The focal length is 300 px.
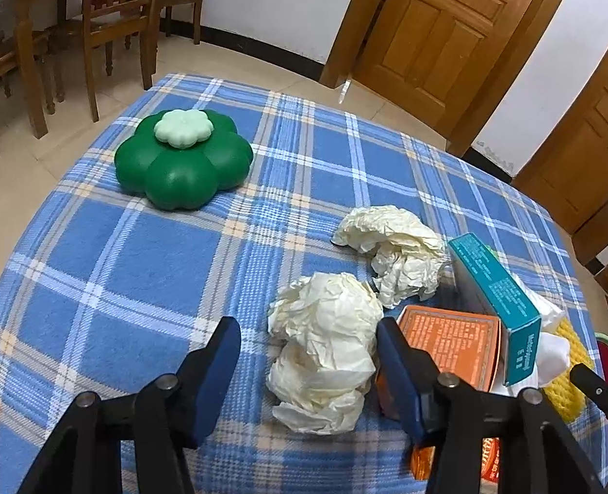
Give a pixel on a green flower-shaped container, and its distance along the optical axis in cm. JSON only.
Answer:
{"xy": [183, 157], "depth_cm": 16.7}

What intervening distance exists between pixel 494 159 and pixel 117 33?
205.7cm

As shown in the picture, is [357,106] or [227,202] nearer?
[227,202]

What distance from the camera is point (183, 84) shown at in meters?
0.270

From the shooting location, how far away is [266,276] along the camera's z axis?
168mm

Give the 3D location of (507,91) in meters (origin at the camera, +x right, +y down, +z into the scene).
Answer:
(1.091, -0.838, 1.168)

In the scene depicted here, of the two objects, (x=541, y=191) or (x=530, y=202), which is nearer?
(x=530, y=202)

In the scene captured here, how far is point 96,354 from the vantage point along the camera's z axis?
11.5 cm

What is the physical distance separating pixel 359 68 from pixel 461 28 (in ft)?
2.532

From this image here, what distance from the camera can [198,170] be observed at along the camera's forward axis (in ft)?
0.553

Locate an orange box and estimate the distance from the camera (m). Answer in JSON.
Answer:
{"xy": [450, 342], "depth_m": 0.110}

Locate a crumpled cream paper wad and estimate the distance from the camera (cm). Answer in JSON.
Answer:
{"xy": [324, 347], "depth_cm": 10.4}

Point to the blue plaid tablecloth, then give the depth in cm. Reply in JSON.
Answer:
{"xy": [120, 265], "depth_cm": 14.5}

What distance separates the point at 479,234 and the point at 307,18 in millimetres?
1767

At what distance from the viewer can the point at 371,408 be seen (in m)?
0.137

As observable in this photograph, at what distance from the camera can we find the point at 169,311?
0.140 meters

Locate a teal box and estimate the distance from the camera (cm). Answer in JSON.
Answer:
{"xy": [495, 295], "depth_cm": 12.3}

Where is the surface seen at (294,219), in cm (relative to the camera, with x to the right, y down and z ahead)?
(-0.6, -1.8, 19.8)

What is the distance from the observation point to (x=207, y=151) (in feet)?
0.584

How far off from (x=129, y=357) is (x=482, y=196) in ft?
1.174

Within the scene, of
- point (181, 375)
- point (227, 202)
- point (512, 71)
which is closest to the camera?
point (181, 375)

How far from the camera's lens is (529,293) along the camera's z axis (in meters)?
0.184
